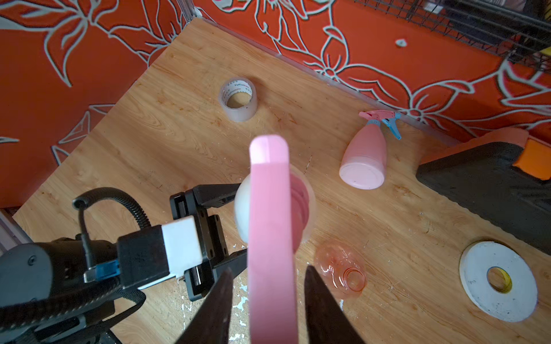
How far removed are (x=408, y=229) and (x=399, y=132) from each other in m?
0.208

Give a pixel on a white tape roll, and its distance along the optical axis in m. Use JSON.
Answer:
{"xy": [497, 281], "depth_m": 0.359}

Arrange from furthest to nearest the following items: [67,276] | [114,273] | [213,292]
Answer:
[67,276], [114,273], [213,292]

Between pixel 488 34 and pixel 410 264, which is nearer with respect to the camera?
pixel 488 34

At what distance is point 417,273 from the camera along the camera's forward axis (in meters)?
0.375

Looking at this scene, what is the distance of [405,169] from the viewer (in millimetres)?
433

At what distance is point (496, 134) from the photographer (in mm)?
261

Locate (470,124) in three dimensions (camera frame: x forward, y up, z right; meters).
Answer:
(0.416, 0.087, 0.435)

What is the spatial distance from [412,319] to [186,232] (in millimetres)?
448

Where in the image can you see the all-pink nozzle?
(269, 208)

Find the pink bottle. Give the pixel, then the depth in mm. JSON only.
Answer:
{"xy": [364, 154], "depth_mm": 361}

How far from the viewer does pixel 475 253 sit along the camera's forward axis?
1.207 feet

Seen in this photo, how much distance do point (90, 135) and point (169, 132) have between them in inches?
8.76

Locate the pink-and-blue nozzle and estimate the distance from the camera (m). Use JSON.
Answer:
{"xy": [384, 119], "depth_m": 0.452}

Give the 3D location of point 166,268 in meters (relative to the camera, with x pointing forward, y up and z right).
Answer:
(0.120, -0.058, -0.064)

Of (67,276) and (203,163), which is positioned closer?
(67,276)

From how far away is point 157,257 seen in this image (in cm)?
12.1

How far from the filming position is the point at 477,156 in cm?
27.0

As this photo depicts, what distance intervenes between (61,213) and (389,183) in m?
0.770

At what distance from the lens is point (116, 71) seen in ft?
1.829

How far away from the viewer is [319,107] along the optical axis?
493 millimetres
